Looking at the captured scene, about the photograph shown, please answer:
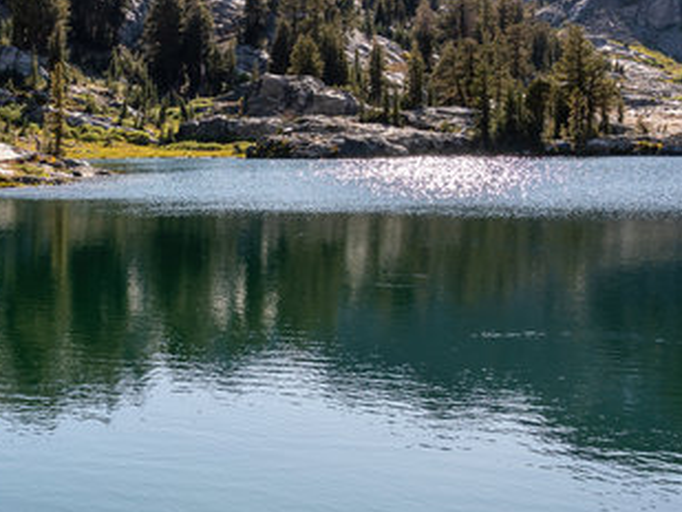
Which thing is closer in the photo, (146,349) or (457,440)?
(457,440)

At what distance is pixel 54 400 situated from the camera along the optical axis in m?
32.2

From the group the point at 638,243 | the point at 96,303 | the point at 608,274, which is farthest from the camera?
the point at 638,243

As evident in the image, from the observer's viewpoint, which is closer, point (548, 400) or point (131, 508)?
point (131, 508)

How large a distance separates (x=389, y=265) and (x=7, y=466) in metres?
40.2

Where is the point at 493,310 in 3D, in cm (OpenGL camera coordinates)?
(728, -263, -5019)

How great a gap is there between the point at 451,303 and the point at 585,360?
38.8 ft

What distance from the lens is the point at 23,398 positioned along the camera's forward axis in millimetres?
32213

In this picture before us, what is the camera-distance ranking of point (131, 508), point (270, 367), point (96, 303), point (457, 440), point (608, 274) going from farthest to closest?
point (608, 274)
point (96, 303)
point (270, 367)
point (457, 440)
point (131, 508)

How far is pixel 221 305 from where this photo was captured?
50141 mm

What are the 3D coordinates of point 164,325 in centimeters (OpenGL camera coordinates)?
(-849, -333, -4512)

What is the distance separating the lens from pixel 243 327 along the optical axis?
45213 millimetres

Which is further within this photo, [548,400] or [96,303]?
[96,303]

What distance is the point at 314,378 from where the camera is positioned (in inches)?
1444

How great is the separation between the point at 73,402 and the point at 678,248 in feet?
173

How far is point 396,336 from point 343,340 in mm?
2489

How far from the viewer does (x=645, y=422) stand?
33173mm

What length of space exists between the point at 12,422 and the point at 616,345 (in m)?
26.1

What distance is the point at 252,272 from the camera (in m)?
60.3

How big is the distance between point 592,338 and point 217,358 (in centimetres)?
1676

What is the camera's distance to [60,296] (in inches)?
2000

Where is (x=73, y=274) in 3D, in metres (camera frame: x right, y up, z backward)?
(-16.56, -1.20, -57.48)

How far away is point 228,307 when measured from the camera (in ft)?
163
